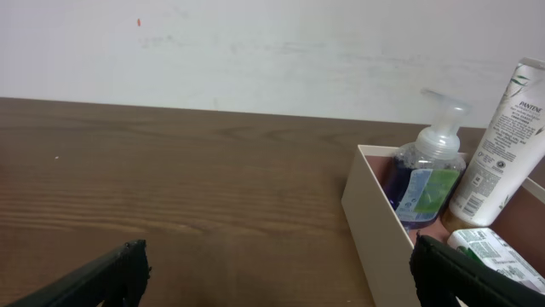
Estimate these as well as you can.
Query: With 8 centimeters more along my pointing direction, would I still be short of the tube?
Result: Yes
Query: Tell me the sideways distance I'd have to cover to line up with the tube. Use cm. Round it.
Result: Right by 24 centimeters
